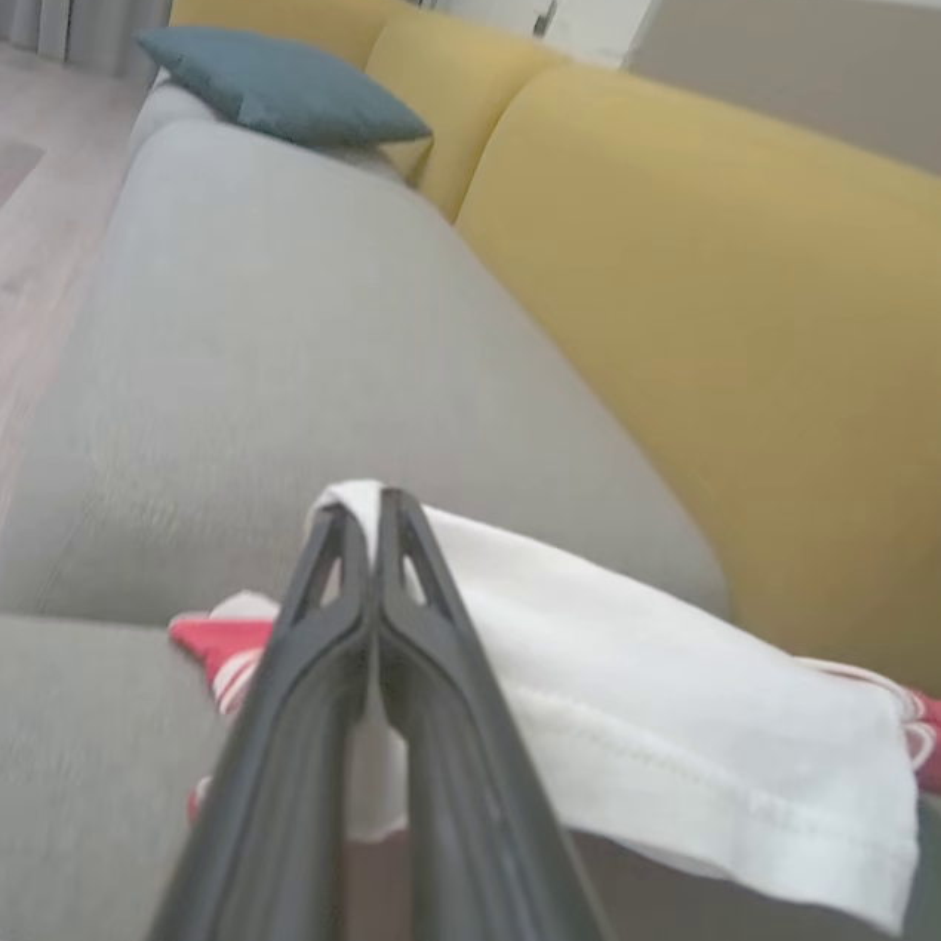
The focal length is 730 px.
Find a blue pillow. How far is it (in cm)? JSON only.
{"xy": [279, 86], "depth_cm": 136.9}
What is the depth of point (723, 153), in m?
0.819
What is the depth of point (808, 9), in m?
1.129
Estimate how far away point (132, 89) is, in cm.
298.8
